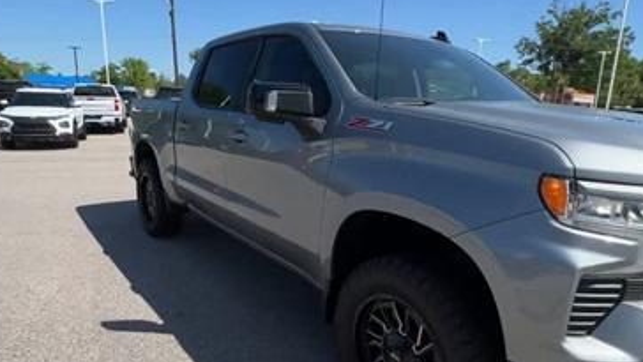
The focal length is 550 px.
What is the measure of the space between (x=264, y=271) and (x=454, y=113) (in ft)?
9.57

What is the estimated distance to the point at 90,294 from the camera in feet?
13.7

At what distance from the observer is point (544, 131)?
1.90 m

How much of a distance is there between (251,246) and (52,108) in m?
13.0

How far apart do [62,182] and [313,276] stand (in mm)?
7575

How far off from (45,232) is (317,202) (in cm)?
438

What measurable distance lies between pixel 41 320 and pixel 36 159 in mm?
9684

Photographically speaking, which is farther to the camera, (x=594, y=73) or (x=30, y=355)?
(x=594, y=73)

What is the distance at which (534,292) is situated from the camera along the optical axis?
1689 millimetres

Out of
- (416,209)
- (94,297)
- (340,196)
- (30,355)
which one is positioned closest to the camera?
(416,209)

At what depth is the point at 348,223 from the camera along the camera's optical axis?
2600 mm

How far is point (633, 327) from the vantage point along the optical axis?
5.39 feet

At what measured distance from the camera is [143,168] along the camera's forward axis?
5.82 metres

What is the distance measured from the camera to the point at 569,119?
223 centimetres

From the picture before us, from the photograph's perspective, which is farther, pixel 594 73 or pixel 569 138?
pixel 594 73

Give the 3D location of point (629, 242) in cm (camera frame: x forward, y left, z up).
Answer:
(164, -94, -19)

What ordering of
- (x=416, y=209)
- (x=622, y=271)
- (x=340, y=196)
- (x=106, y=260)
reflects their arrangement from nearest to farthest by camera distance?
1. (x=622, y=271)
2. (x=416, y=209)
3. (x=340, y=196)
4. (x=106, y=260)

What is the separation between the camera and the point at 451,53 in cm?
366

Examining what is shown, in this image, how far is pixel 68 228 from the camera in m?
6.20

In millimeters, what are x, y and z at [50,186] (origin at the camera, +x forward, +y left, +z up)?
(8895, 4249, -104)

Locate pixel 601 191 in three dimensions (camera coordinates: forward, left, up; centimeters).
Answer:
(166, -85, -3)

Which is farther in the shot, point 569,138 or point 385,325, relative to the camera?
point 385,325

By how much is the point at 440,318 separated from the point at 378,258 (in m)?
0.44
